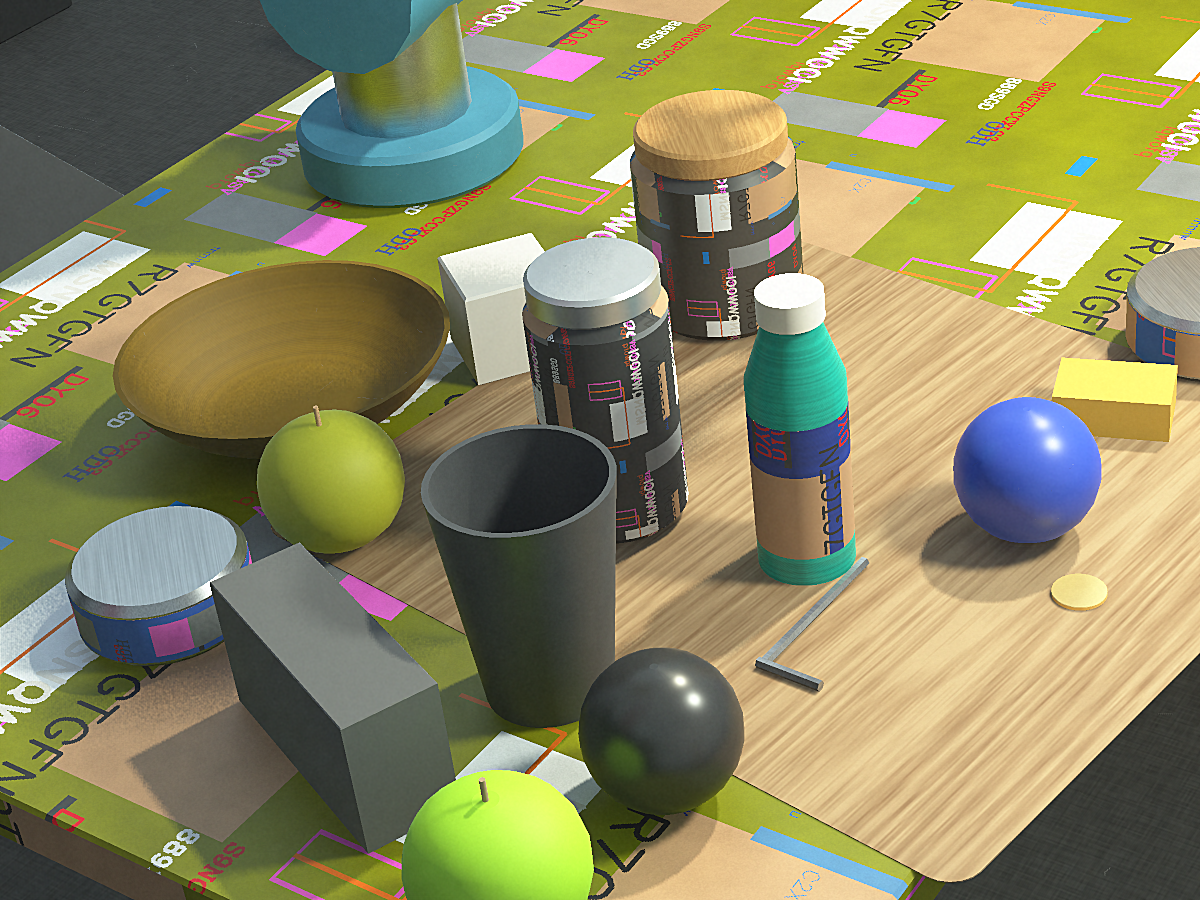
1. Could you estimate how far the jar at (716, 205) is from the camera? Give it in centimeters. Number only.
114.9
2. Could you estimate how far the hex key at (801, 626) is from the camera? Give it in centimeters. Number only.
98.5
3. Could you estimate how far the block at (334, 693) is from the camera? Give it in centimeters. Number only.
88.2
4. Could you estimate how far the can at (154, 584) is from the camera? Give it in centimeters. Number only.
101.2
5. Could you estimate how far the surface at (37, 475) is from the camera? Give it in centimeters. Number only.
116.4
6. Could you estimate how far the surface at (135, 526) is from the camera? Give it in centimeters. Number only.
105.2
